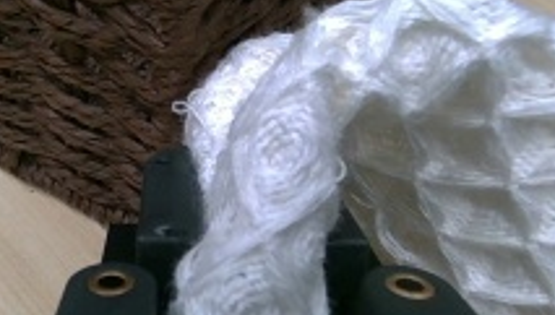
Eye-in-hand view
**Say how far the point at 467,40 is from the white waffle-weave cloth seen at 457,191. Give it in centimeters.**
2.6 cm.

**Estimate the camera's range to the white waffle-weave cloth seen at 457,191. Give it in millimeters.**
94 mm.

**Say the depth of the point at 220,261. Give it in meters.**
0.069 m.

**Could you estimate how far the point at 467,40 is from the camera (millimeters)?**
79 mm.

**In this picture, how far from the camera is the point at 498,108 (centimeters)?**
8.6 cm.

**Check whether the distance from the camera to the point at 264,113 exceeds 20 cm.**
No.

